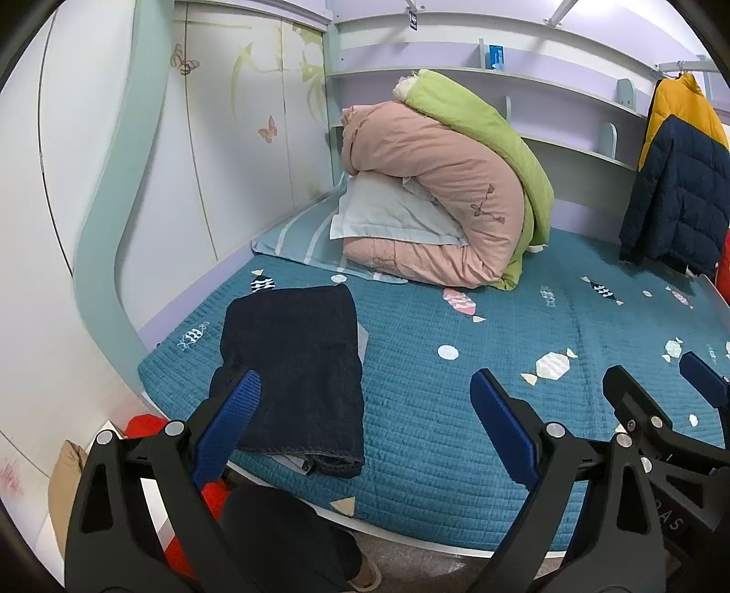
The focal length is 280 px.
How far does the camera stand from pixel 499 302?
0.643 m

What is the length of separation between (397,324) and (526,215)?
0.448 metres

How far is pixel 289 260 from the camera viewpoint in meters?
0.822

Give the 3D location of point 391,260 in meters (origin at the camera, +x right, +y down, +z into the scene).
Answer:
(0.067, -0.084, 0.695)

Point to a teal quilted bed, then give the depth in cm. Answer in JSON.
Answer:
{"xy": [456, 392], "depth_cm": 44.7}

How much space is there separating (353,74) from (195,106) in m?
0.713

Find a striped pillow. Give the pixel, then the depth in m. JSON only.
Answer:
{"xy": [297, 237], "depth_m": 0.816}

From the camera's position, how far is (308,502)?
12.29 inches

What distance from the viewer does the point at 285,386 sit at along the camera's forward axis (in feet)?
1.273

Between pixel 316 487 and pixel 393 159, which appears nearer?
pixel 316 487

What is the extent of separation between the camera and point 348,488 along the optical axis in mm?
323

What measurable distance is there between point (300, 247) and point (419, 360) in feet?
1.601

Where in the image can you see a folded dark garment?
(297, 365)

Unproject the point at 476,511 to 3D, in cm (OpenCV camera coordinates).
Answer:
(15.2, 29.7, 27.5)

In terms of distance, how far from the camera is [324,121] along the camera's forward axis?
100.2cm

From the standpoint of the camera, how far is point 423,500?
0.301m

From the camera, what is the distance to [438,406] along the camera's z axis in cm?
43.0

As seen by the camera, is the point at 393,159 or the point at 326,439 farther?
the point at 393,159

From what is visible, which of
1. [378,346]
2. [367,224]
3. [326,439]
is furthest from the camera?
[367,224]

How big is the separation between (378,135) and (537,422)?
2.289 ft
